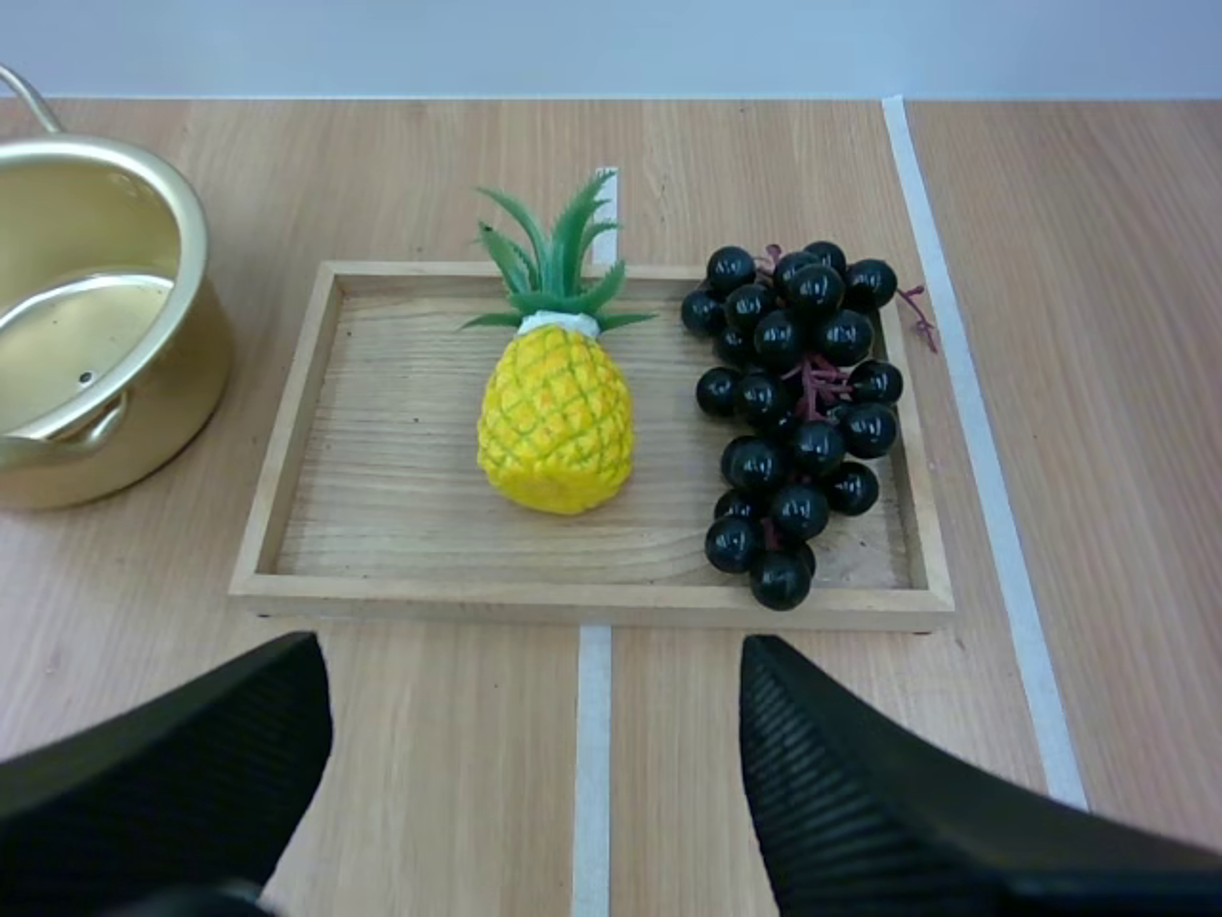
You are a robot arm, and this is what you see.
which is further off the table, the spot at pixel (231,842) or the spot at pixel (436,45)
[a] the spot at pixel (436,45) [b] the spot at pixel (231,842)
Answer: b
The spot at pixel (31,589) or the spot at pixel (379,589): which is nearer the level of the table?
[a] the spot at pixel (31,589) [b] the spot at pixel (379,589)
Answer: a
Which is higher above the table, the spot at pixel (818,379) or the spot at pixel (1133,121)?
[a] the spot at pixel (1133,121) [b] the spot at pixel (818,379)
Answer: b
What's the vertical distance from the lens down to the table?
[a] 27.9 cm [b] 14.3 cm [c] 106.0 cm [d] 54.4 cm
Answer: a
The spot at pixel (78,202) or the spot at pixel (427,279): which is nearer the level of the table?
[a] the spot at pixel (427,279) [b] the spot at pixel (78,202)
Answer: a
